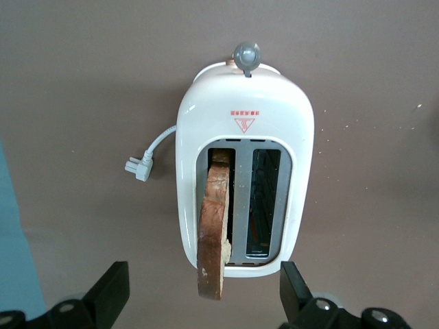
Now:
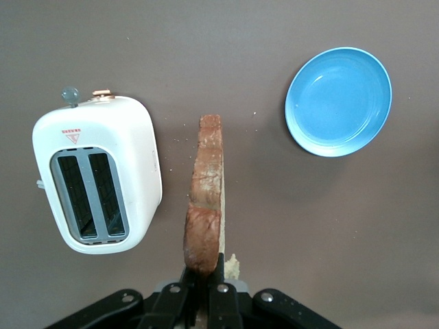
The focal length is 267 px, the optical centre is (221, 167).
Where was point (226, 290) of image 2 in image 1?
on the gripper
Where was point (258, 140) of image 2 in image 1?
[411, 142]
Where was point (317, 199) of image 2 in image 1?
out of view
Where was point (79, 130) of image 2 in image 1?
[256, 113]
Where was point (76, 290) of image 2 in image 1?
[143, 285]
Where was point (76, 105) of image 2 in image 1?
[250, 74]
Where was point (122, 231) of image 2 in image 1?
[264, 252]
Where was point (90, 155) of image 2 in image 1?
[255, 151]
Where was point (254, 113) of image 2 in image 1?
[419, 106]
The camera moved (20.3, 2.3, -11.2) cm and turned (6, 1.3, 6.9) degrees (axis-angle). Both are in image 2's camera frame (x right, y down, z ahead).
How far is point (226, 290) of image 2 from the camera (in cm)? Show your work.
In image 1: it moves with the camera, so can't triangulate
Depth by eye ~ 11.5 cm
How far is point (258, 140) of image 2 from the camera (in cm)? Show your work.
In image 1: (411, 142)
Lens distortion: small
Corrected for the turn = (411, 142) rotated by (-6, -1.3, -6.9) degrees = (398, 148)
Disparity in x = 398 - 258 = 140 px
Pixels from centre = 398 - 221 = 177 px
Depth = (focal length * move right - pixels from centre * move ahead) / disparity = (267 * 20.3 - 177 * (-11.2)) / 140 = (5420.1 - (-1982.4)) / 140 = 7402.5 / 140 = 52.9 cm
